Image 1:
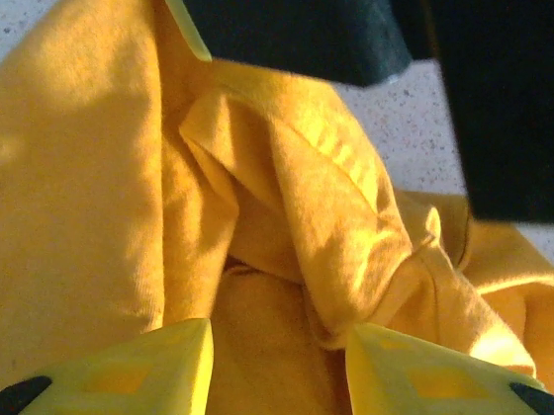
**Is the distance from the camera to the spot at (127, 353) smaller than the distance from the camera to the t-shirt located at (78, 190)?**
Yes

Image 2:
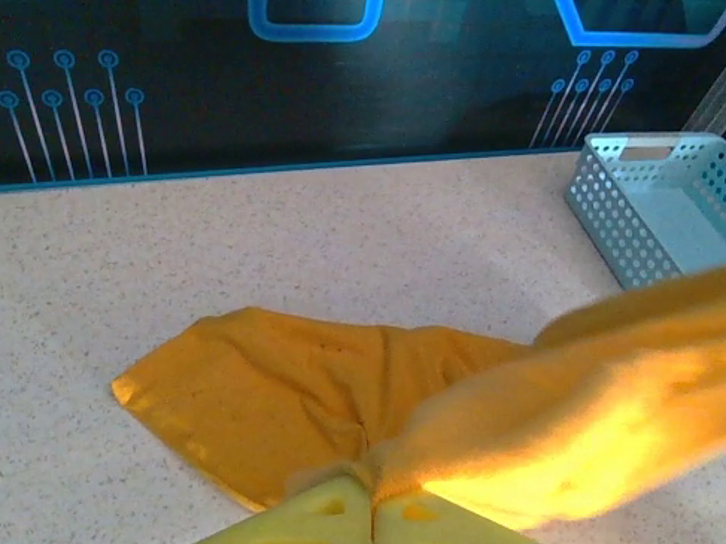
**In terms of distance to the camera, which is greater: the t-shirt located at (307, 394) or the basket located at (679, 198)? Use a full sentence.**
As for the t-shirt located at (307, 394) and the basket located at (679, 198), the farther away is the basket.

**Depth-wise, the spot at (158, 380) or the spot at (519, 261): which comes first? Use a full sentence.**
Comparing how far the spot at (158, 380) and the spot at (519, 261) are from the camera, the nearer is the spot at (158, 380).

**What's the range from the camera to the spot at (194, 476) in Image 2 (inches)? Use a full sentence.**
The spot at (194, 476) in Image 2 sits 16.8 inches from the camera.

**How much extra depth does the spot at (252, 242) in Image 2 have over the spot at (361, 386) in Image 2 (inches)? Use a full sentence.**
From the camera, the spot at (252, 242) in Image 2 is more distant than the spot at (361, 386) in Image 2 by 4.0 inches.

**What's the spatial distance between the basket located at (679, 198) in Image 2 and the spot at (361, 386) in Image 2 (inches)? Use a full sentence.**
The segment joining the basket located at (679, 198) in Image 2 and the spot at (361, 386) in Image 2 has a length of 21.3 inches.

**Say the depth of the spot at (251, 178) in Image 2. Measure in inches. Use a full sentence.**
From the look of it, the spot at (251, 178) in Image 2 is 25.6 inches from the camera.

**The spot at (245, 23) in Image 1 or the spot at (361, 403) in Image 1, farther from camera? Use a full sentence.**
Depth comparison of the spot at (245, 23) in Image 1 and the spot at (361, 403) in Image 1: the farther is the spot at (361, 403) in Image 1.

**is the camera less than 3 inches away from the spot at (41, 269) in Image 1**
No

